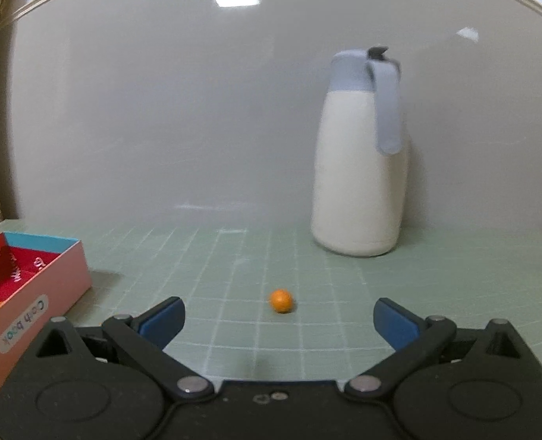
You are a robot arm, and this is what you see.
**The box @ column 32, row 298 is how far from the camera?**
Approx. 18.6 centimeters

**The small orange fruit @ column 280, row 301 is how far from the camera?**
Approx. 26.1 centimeters

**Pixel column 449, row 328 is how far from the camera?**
Approx. 7.4 centimeters

